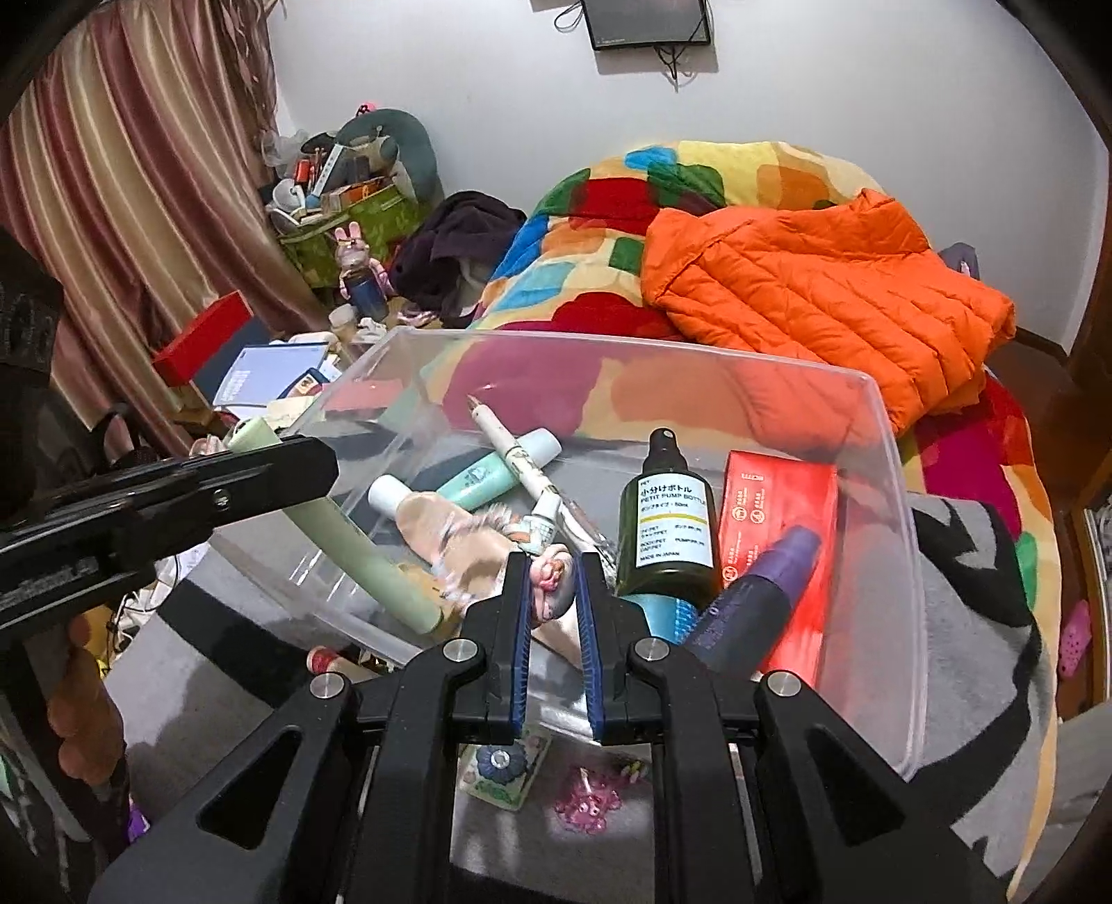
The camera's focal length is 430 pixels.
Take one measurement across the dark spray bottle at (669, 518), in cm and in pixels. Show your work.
Physical size ≈ 3.8 cm
Endpoints: (619, 517), (716, 520)
Size in pixels = √((716 - 619)² + (520 - 517)²) = 97 px
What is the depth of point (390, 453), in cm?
24.7
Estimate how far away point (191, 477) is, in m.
0.083
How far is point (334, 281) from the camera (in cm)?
158.9
